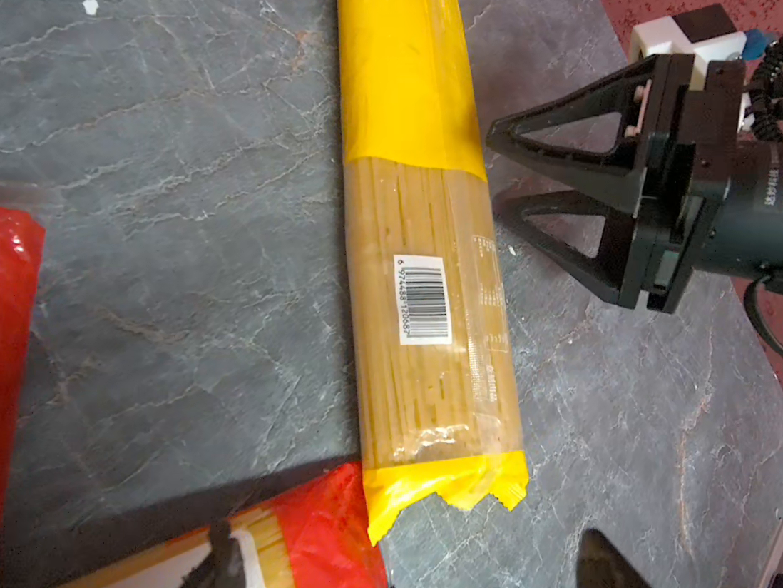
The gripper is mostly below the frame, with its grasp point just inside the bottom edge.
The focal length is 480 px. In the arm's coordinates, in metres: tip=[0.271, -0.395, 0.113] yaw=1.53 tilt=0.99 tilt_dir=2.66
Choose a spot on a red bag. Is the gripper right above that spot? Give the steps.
Red bag: pixel (325, 564)
Spot straight below the gripper: (269, 540)
Error right in the image ~ 0.021 m
Error up in the image ~ -0.008 m
Image right, in the arm's axes = (cos(yaw), sin(yaw)) = (cos(1.53), sin(1.53)) = (0.041, 0.999)
Image up, in the arm's axes = (-sin(yaw), cos(yaw)) = (-0.999, 0.041)
Move = error right * image right + error up * image up = 0.021 * (0.041, 0.999) + (-0.008) * (-0.999, 0.041) = (0.009, 0.021) m
Target = tip + move = (0.271, -0.395) + (0.009, 0.021) = (0.280, -0.374) m
Distance to move = sqrt(0.009**2 + 0.021**2) = 0.023 m
Lined up (within 0.02 m)? 0.023 >= 0.02, so no
